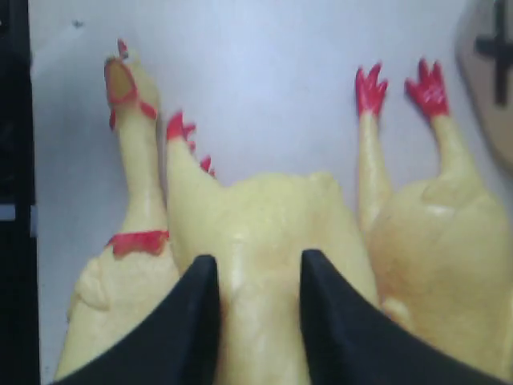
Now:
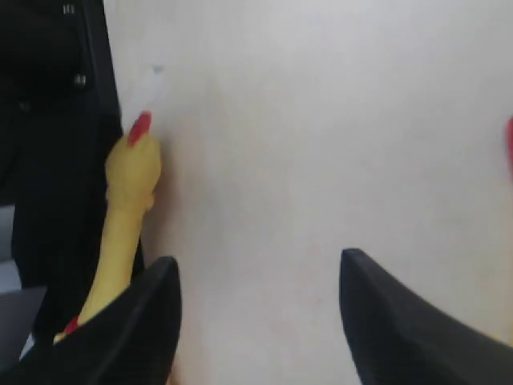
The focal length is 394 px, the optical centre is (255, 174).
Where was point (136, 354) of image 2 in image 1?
on the gripper
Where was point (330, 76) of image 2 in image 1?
[219, 53]
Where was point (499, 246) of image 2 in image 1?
[336, 159]
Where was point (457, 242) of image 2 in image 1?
[310, 159]
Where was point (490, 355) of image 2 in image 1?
on the gripper
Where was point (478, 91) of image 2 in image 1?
[319, 66]
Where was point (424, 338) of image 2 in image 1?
on the gripper
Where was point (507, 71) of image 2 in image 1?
[335, 56]
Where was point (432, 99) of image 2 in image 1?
[290, 70]
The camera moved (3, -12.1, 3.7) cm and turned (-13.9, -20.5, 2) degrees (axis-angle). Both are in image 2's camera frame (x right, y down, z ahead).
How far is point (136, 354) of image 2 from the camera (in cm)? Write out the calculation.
Same point in image 1: it moves with the camera, so can't triangulate
Depth ≈ 6.9 cm
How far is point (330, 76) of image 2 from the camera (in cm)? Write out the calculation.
Same point in image 1: (219, 53)
Lens distortion: small
With the camera's turn undone = (219, 53) rotated by (13.9, 20.5, -2) degrees = (361, -71)
Disparity in y = -71 − 76 = -147 px
Pixels from centre = -71 − 174 = -245 px
Depth = (focal length × move down − pixels from centre × move ahead) ÷ disparity = (394 × (-12.1) − (-245) × 3.7) ÷ (-147) = (-4767.4 − (-906.5)) ÷ (-147) = -3860.9 ÷ (-147) = 26.3 cm
